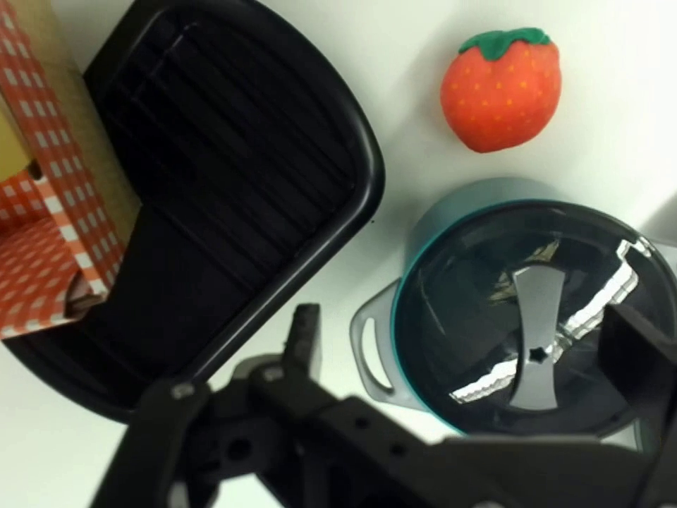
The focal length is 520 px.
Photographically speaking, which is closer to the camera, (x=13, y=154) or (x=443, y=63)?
(x=13, y=154)

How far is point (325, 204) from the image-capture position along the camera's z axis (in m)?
0.285

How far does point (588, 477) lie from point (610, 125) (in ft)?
0.717

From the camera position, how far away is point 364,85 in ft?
0.865

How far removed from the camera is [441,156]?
0.271 meters

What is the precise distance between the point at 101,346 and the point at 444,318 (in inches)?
9.20

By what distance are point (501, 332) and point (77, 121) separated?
7.72 inches

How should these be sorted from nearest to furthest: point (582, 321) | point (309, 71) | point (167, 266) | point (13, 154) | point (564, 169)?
1. point (13, 154)
2. point (582, 321)
3. point (309, 71)
4. point (564, 169)
5. point (167, 266)

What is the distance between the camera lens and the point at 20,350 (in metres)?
0.321

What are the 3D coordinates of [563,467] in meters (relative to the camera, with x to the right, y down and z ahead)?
(0.039, 0.037, 0.088)

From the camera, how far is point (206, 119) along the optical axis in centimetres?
28.2

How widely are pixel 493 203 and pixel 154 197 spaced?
0.195m

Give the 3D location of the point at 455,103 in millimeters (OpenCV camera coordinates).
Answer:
(52, -67, 227)

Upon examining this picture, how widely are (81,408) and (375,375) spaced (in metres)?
0.226

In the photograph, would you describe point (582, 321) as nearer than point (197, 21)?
Yes

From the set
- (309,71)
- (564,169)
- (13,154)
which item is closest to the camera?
(13,154)

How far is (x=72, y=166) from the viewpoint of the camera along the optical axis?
7.78 inches

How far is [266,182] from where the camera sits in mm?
288

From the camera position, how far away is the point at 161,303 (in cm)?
32.3

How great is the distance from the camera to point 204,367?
303 millimetres

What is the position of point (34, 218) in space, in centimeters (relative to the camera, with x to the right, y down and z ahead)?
(-16.3, -1.9, 28.5)

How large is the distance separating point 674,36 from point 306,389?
247 mm

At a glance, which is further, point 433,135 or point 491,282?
point 433,135
